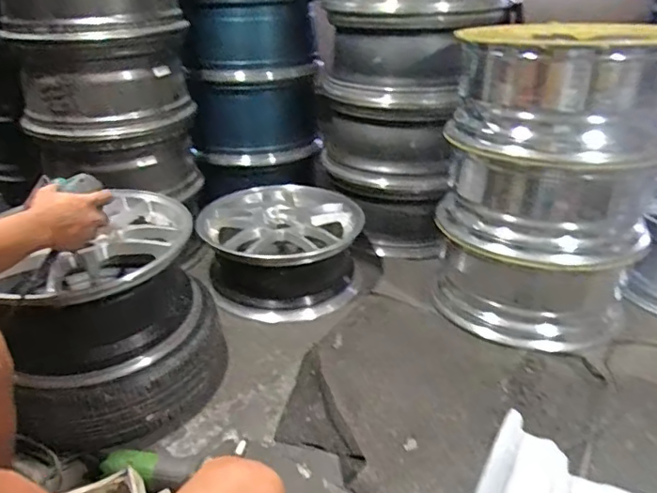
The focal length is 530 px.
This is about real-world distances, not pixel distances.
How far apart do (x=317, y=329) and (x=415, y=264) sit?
0.401 metres

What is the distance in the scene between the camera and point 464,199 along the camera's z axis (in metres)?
1.307

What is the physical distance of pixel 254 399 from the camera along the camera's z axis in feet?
3.585

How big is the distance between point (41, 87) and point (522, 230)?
48.56 inches

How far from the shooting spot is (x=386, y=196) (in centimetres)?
162.0

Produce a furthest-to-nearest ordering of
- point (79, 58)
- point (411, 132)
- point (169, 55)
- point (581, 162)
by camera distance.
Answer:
point (411, 132) > point (169, 55) > point (79, 58) > point (581, 162)

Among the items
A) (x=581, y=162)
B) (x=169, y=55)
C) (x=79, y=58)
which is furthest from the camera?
(x=169, y=55)

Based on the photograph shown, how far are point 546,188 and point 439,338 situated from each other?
42.3 centimetres

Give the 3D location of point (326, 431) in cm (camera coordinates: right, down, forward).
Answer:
(-0.5, 35.9, 102.1)

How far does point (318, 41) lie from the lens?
1687mm

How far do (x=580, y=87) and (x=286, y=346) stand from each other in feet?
2.714

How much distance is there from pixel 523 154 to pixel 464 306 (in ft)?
1.344

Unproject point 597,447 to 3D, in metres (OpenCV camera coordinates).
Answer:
(0.493, 0.372, 1.016)

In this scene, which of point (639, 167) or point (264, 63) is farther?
point (264, 63)

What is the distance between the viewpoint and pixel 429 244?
162.5 cm

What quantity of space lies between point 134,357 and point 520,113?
93.2 cm

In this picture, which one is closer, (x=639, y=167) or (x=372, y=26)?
(x=639, y=167)

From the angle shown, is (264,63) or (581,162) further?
(264,63)

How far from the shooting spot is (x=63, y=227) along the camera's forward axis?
2.451 ft

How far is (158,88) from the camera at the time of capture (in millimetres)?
1356

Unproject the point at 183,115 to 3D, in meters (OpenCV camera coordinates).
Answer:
(-0.402, -0.361, 1.430)

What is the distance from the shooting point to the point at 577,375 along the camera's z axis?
1.169m

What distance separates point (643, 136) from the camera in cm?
108.0
